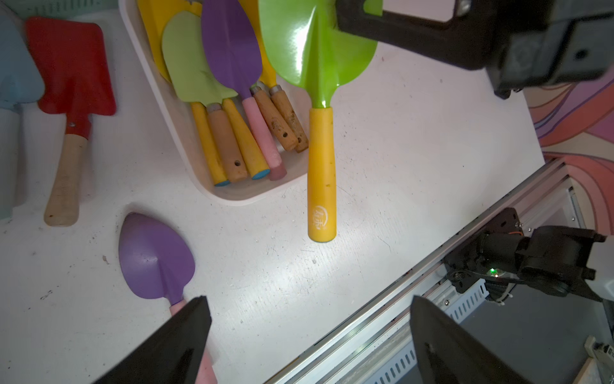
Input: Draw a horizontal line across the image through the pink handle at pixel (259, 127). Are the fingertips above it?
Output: No.
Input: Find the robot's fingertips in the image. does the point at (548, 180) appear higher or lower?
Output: In the image, the point at (548, 180) appears higher than the robot's fingertips.
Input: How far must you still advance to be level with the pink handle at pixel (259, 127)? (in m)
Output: The pink handle at pixel (259, 127): 0.207 m.
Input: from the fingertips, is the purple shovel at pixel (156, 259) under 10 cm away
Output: No.
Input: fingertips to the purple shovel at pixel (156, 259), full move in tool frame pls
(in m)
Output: Move 0.178 m to the left, 0.095 m down and 0.128 m forward.
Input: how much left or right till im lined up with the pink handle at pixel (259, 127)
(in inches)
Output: Looks like 2.4 in to the left.
